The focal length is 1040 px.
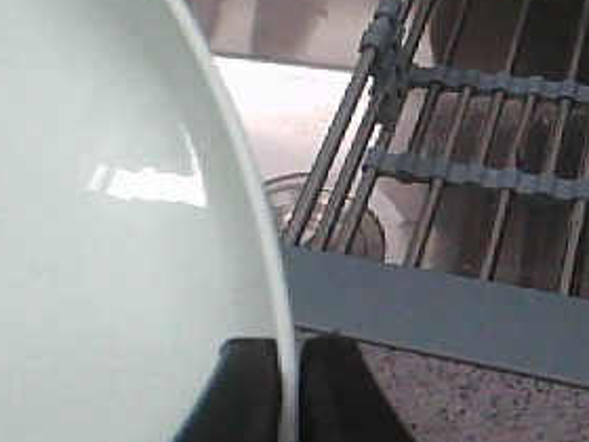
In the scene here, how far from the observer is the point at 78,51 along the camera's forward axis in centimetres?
16.7

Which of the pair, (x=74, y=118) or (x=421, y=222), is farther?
(x=421, y=222)

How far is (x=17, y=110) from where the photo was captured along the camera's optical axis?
16.8 cm

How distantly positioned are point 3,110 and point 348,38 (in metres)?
0.60

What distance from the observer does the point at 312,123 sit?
0.74 meters

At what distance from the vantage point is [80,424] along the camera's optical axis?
0.16 m

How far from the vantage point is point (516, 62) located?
0.61 metres

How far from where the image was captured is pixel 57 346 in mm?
164

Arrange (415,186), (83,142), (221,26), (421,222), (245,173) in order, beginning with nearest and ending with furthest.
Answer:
(245,173)
(83,142)
(421,222)
(415,186)
(221,26)

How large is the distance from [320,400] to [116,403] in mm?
67

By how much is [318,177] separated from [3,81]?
0.31 meters

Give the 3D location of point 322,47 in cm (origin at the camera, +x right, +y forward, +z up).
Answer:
(2.1, 76.7, 12.9)

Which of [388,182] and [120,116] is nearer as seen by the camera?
[120,116]

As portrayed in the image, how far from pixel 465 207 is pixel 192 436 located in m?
0.46

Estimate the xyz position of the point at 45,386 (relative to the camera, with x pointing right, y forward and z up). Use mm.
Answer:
(-39, 163, -25)

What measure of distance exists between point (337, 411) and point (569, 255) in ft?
1.35

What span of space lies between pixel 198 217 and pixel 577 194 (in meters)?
0.39

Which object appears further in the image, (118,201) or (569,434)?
(569,434)

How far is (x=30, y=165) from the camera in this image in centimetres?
16.7

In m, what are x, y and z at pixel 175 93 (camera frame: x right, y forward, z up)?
(-0.019, 0.162, 0.020)

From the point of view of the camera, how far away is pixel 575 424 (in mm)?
348

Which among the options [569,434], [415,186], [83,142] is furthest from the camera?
[415,186]

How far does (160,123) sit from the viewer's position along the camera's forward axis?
164mm
